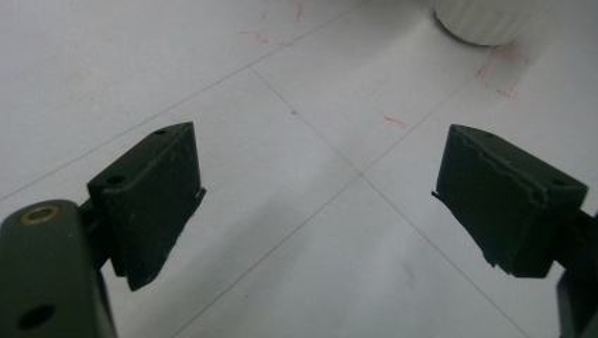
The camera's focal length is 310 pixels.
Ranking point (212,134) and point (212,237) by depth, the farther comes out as point (212,134).
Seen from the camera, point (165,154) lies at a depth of 8.2 centimetres.
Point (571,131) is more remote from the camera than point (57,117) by 3.2 centimetres.
